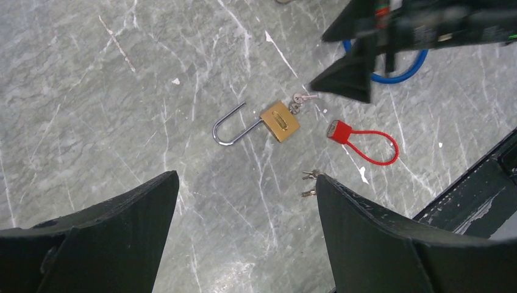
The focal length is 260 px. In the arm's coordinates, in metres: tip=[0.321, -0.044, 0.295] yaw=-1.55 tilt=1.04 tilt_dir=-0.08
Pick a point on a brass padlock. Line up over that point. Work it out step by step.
Brass padlock: pixel (277, 117)
Spot straight below the gripper: (225, 183)
Offset right in the picture ≈ 0.082 m
Offset up in the picture ≈ 0.109 m
Picture right, in the arm's axes = (cos(yaw), sin(yaw)) = (cos(-1.55), sin(-1.55)) = (0.021, -1.000)
Picture up, in the arm's axes = (-sin(yaw), cos(yaw)) = (1.000, 0.021)
Move = offset right · picture right + offset up · picture up = 0.082 · (0.021, -1.000) + 0.109 · (1.000, 0.021) = (0.111, -0.080) m
Target = tip + move = (0.321, -0.044) + (0.111, -0.080) = (0.432, -0.124) m
Distance to move = √(0.111² + (-0.080)²) = 0.137 m
Lined up to begin with (within 0.02 m)? 0.137 ≥ 0.02, so no
